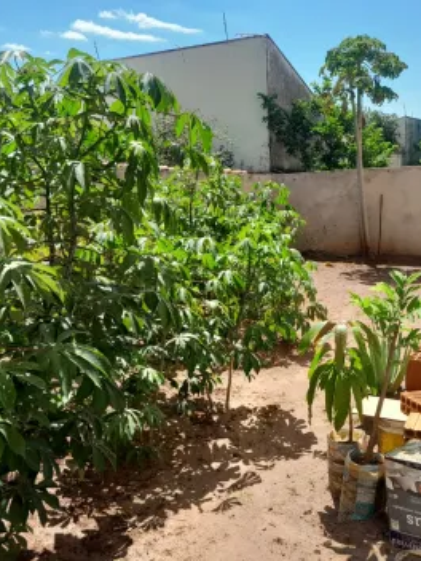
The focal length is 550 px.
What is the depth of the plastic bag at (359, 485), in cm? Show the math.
Opposite edges: (362, 452), (351, 520)
Actual span: about 33.8 cm
Span in pixels = sqrt((362 - 351)^2 + (520 - 452)^2) = 69 px
Distance from the camera = focal length * actual span / span in pixels = 550 * 33.8 / 69 = 269.4 cm
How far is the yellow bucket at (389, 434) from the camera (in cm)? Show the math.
Opposite edges: (384, 419), (384, 454)
Actual span: about 19.2 cm
Span in pixels = 454 - 419 = 35 px
Distance from the camera = focal length * actual span / span in pixels = 550 * 19.2 / 35 = 301.7 cm
